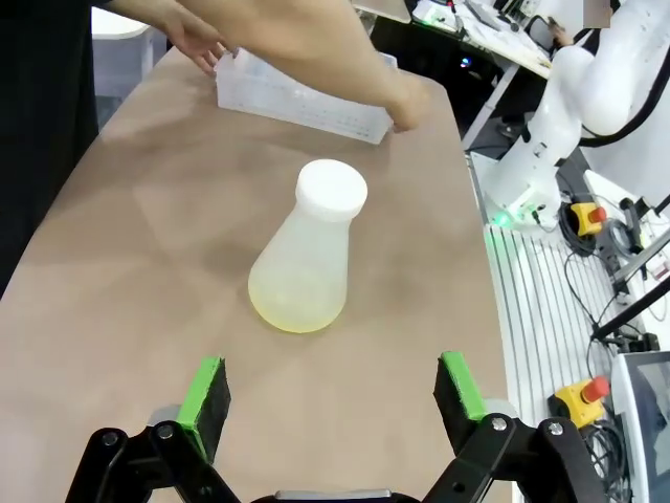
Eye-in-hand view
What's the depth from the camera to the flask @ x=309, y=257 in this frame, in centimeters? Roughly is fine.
Depth: 30 centimeters.
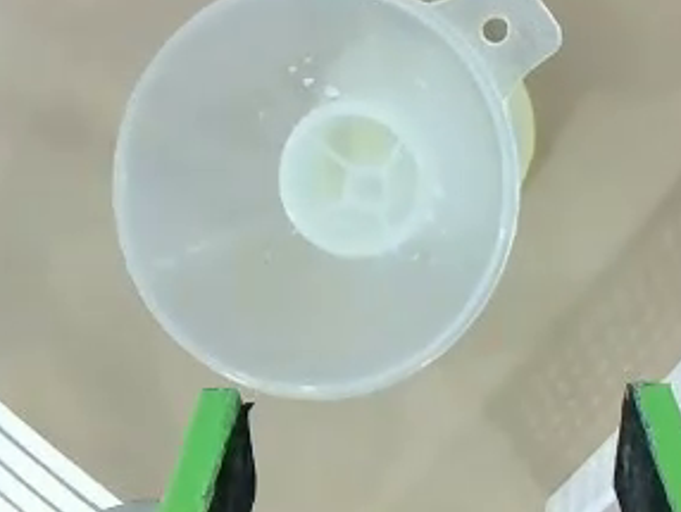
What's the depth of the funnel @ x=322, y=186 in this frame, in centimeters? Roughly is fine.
Depth: 25 centimeters.
